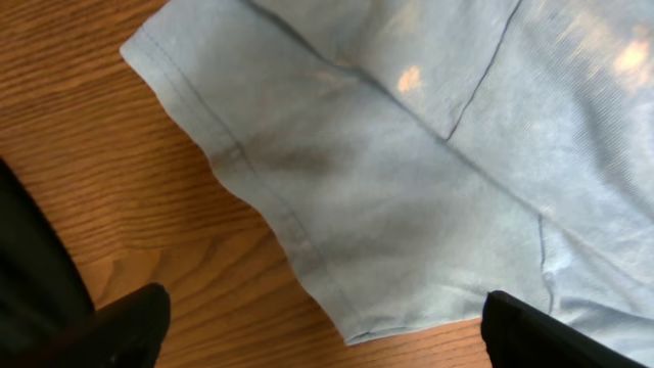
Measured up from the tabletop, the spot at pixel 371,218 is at 0.0 cm.
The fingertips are 7.4 cm off the tabletop.
